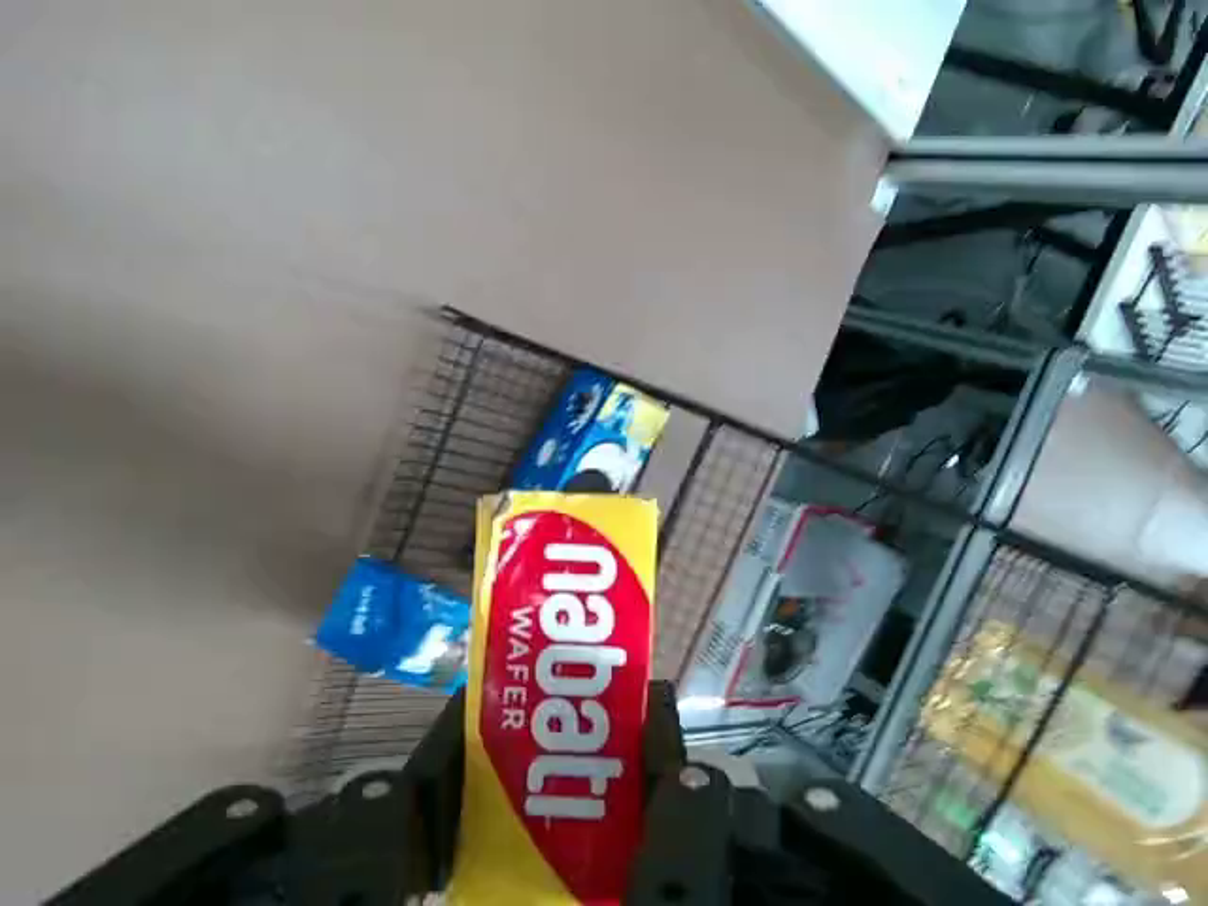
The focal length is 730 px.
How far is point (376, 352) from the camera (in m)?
0.478
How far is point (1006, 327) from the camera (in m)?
1.377
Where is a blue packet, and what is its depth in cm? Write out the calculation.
Pixel: (401, 627)
Opposite edges: (382, 675), (426, 581)
Span in the image = sqrt((426 - 382)^2 + (675 - 581)^2) = 104 px
Actual span ≈ 5.7 cm
Depth = focal length * actual span / span in the image = 730 * 5.7 / 104 = 40.0 cm
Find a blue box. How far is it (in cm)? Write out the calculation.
Pixel: (597, 435)
Opposite edges: (545, 424), (639, 471)
Span in the image = sqrt((639 - 545)^2 + (471 - 424)^2) = 105 px
Actual span ≈ 8.0 cm
Depth = focal length * actual span / span in the image = 730 * 8.0 / 105 = 55.6 cm
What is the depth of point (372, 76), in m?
0.422
